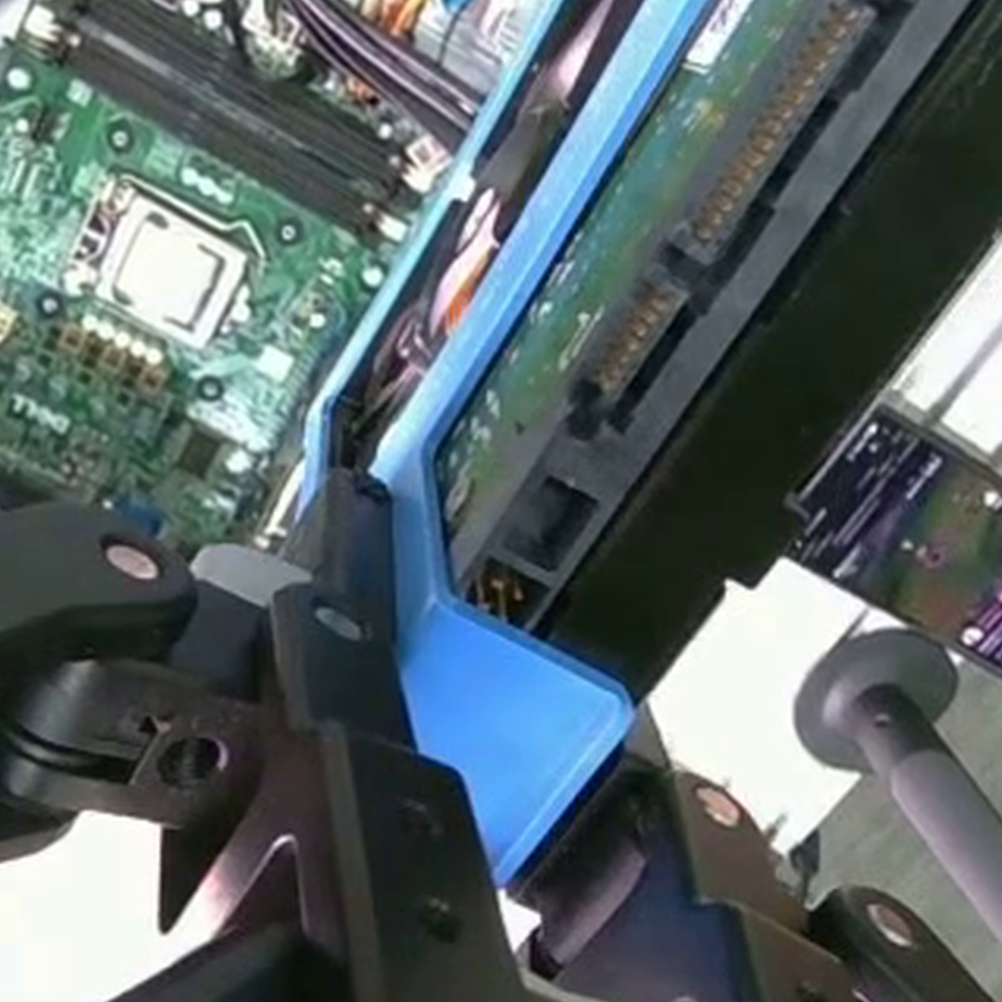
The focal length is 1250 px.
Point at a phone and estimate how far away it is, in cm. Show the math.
Location: (915, 526)
Edge pixels: (908, 622), (997, 473)
Apparent size = sqrt((997 - 908)^2 + (622 - 473)^2) = 174 px
Physical size ≈ 7.8 cm
Depth = focal length * physical size / apparent size = 1250 * 7.8 / 174 = 56.0 cm
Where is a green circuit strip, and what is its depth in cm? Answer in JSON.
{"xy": [566, 337], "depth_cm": 12.9}
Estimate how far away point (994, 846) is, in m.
0.554
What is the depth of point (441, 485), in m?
0.149
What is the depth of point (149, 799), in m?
0.111
